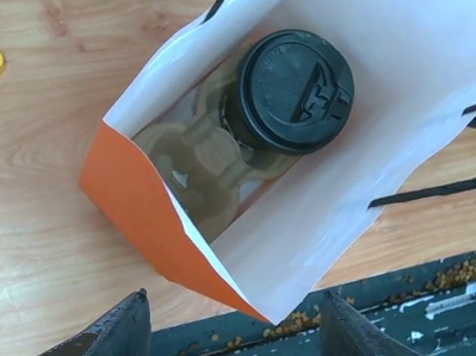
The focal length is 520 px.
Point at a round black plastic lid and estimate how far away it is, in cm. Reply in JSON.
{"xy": [291, 97], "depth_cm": 36.6}
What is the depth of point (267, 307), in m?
0.222
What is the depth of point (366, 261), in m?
0.537
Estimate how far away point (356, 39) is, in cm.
36.1
